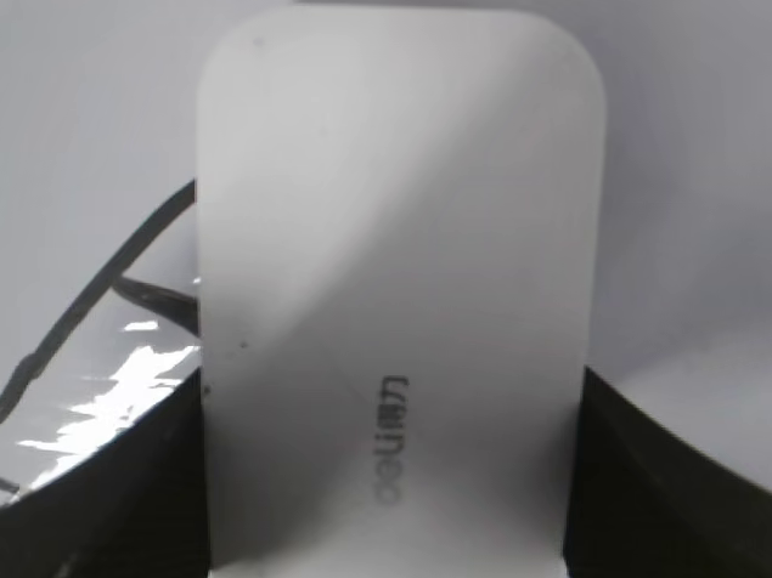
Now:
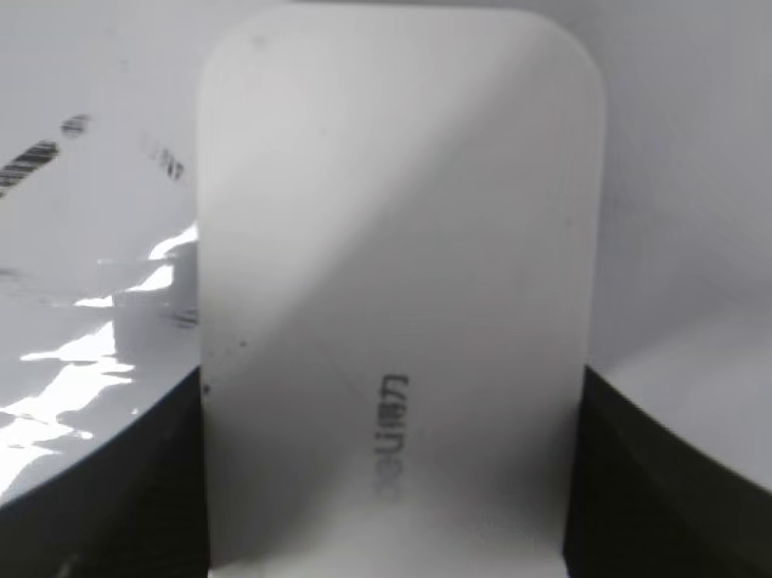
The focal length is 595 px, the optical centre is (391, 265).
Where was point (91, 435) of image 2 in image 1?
hidden
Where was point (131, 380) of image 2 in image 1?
hidden
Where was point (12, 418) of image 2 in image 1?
hidden
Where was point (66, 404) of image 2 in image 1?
hidden
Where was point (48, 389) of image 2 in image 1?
hidden
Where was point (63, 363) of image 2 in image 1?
hidden
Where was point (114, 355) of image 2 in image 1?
hidden
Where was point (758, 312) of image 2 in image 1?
out of view
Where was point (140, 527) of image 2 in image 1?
on the gripper
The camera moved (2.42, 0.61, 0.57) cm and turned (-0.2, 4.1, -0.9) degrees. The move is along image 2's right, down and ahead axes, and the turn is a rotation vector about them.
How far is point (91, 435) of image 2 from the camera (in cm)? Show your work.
In image 1: hidden, so can't triangulate
Depth ~ 13.4 cm
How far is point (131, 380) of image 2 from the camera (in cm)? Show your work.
In image 1: hidden, so can't triangulate
Depth ~ 13.2 cm
